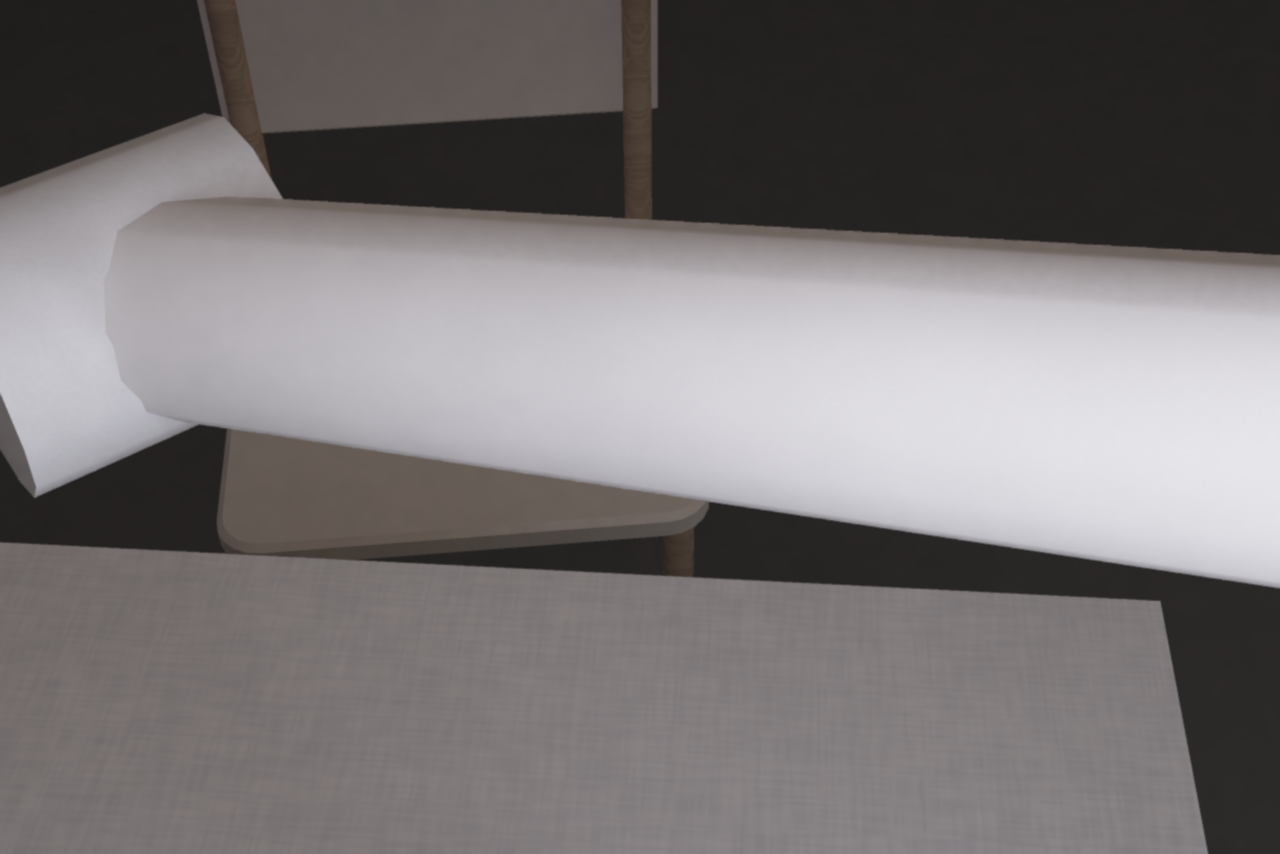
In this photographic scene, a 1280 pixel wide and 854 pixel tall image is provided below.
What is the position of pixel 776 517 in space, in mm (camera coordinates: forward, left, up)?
(2097, -171, -113)

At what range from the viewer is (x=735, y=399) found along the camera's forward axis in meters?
0.301

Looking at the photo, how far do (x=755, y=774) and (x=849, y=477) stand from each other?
0.634 meters

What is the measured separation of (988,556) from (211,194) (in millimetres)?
1747

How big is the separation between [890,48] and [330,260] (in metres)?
2.626

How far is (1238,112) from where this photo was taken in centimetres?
271.6

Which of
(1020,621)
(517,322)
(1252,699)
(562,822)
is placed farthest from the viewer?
(1252,699)

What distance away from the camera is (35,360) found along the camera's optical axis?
376 millimetres

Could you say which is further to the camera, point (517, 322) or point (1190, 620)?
point (1190, 620)

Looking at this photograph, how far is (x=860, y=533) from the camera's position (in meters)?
2.077

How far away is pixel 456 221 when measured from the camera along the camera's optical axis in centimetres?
34.9

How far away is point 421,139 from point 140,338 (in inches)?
92.83

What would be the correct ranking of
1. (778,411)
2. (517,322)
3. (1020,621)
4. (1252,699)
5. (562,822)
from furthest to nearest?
(1252,699) → (1020,621) → (562,822) → (517,322) → (778,411)

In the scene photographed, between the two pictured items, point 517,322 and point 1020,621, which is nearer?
point 517,322

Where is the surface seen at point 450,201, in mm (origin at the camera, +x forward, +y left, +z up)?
(2565, 290, 345)

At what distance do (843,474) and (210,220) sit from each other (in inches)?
6.54

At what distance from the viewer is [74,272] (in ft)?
1.248

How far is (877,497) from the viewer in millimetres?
296

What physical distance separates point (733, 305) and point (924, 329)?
0.122 feet

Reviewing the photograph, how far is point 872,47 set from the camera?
2.862m

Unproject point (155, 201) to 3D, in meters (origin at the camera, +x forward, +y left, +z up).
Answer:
(0.392, 0.113, 0.053)

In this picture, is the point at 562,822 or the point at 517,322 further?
the point at 562,822

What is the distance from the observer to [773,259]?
0.307 meters
